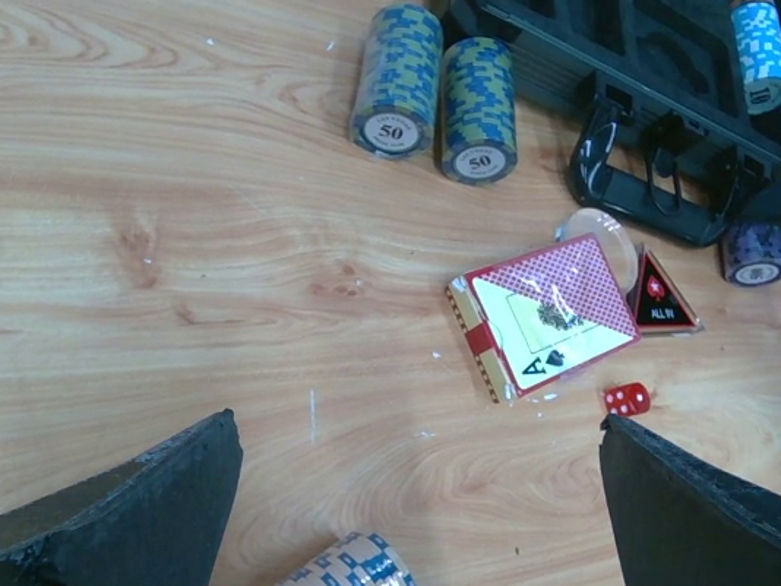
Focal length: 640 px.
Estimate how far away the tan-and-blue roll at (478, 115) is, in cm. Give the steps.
Actual size ~ 7.7 cm
Edge pixels: (478, 37), (478, 184)
Size in the image = 184 - 37 = 147 px
Depth = focal length * actual size / size in the image = 640 * 7.7 / 147 = 33.5 cm
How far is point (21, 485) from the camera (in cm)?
21.2
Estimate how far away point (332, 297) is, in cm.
29.0
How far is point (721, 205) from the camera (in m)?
0.420
